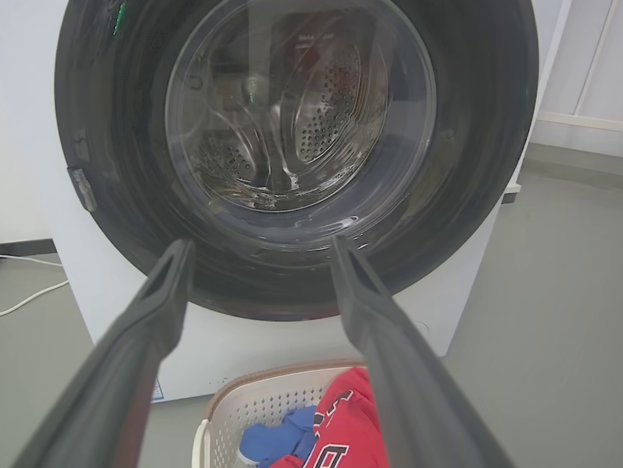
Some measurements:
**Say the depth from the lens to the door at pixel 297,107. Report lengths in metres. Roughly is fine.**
About 0.42 meters.

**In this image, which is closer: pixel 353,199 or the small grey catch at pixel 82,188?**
The closer one is the small grey catch at pixel 82,188.

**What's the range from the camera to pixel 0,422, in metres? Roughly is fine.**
About 0.55 meters.

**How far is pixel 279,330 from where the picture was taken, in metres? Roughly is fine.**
It's about 0.54 meters away.

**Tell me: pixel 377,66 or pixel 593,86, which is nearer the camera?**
It's pixel 377,66.

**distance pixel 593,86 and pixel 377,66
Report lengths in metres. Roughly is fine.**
Approximately 1.68 meters.

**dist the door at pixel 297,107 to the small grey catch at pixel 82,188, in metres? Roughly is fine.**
It comes to 0.26 meters.

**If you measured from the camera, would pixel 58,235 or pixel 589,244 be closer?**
Pixel 58,235, it seems.

